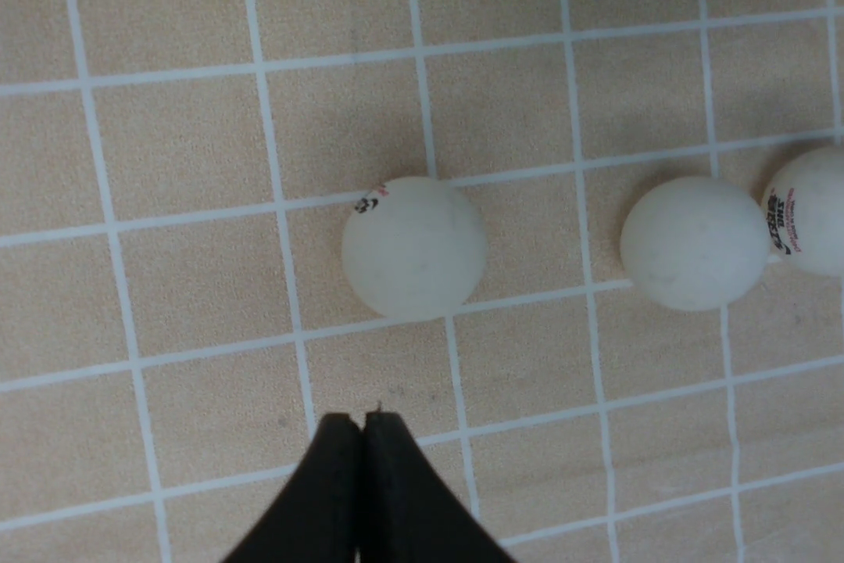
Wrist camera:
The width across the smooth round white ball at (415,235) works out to 0.038 m.
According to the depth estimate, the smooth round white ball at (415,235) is 0.176 m from the camera.
